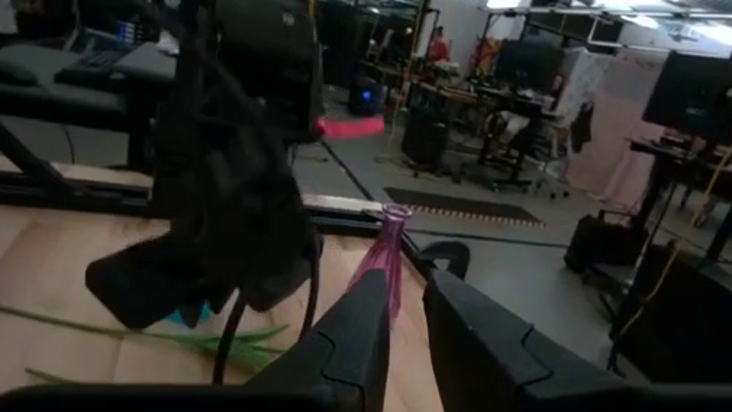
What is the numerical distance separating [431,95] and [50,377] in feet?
16.756

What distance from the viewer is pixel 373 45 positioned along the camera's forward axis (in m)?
5.465

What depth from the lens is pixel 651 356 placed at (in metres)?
2.159

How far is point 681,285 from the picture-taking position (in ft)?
6.779

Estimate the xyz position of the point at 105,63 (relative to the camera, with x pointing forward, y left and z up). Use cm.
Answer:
(113.4, 63.5, 34.7)

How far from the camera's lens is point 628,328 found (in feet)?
7.420

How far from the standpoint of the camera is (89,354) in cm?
40.1

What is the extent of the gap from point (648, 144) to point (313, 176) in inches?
92.04

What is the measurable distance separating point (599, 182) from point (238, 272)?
541.8 centimetres

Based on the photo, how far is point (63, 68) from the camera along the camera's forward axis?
1005 millimetres

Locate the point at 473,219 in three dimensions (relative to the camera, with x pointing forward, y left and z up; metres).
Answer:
(3.698, -0.843, -0.108)

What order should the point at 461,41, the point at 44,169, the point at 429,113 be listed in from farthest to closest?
the point at 461,41
the point at 429,113
the point at 44,169

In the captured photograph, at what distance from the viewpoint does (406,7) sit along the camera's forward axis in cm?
542.4

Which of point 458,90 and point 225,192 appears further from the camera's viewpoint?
point 458,90

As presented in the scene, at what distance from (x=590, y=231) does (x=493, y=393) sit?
331.6cm

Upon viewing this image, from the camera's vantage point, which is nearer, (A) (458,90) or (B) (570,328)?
(B) (570,328)

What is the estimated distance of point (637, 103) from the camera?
4.715 m

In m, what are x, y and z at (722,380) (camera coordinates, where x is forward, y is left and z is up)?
(1.897, -1.458, -0.714)

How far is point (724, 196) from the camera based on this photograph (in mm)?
2341

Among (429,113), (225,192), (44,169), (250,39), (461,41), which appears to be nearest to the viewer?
(225,192)

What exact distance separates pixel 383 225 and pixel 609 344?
230.4cm

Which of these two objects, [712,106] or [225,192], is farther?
[712,106]

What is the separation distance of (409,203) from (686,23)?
386.0 cm
